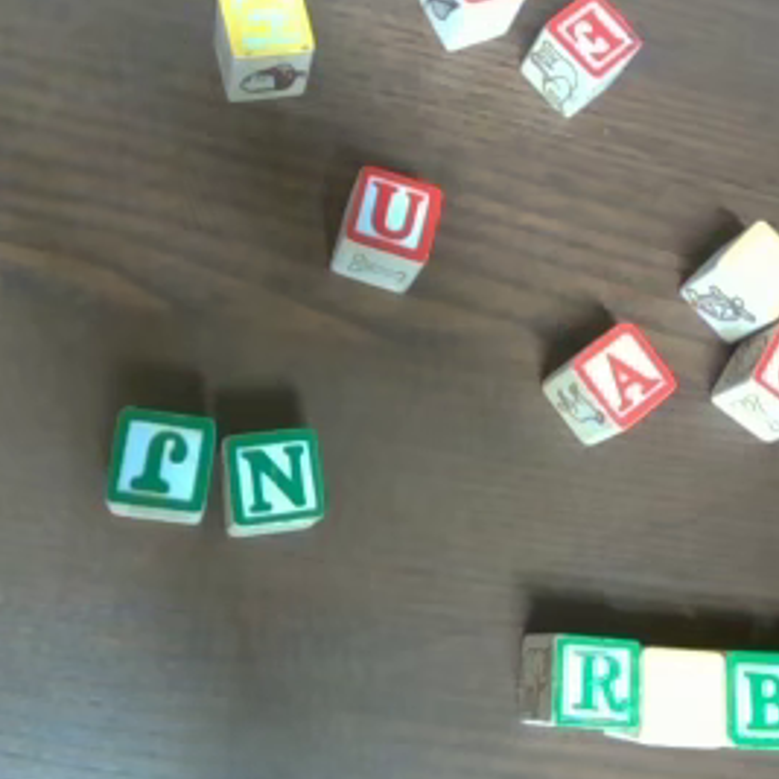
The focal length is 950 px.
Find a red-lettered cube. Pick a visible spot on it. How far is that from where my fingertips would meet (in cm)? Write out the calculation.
Where the fingertips would meet: at (367, 718), depth: about 9.5 cm
Red-lettered cube: at (614, 380), depth: about 33.1 cm
Forward = object depth - fingertip depth = 33.1 - 9.5 = 23.6 cm
Right of the fingertips: about 8.4 cm
Down from the fingertips: about -3.5 cm
Distance = sqrt(forward^2 + right^2 + down^2) = sqrt(23.6^2 + 8.4^2 + (-3.5)^2) = 25.3 cm
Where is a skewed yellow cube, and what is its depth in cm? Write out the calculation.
Position in the image: (264, 27)
Edge pixels: (216, 44), (312, 37)
Size in pixels = sqrt((312 - 216)^2 + (44 - 37)^2) = 96 px
Physical size: about 3.5 cm
Depth = focal length * physical size / size in pixels = 950 * 3.5 / 96 = 34.6 cm
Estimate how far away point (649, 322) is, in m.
0.375
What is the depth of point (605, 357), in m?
0.332
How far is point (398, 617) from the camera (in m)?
0.325
